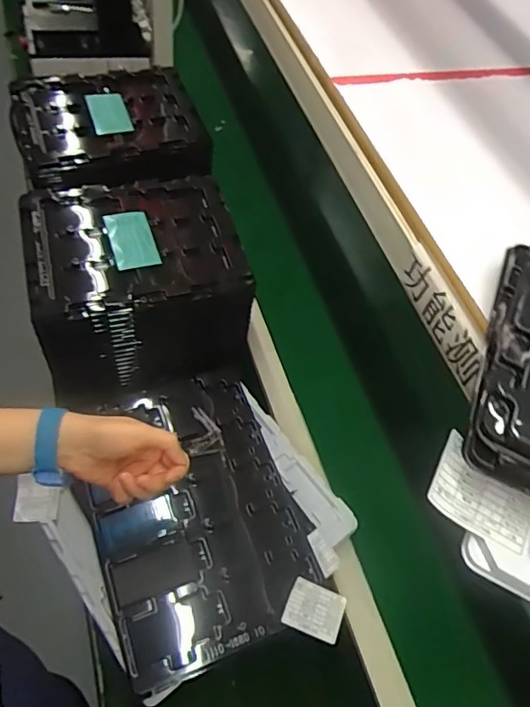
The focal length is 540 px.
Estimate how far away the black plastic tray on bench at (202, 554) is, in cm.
64.5
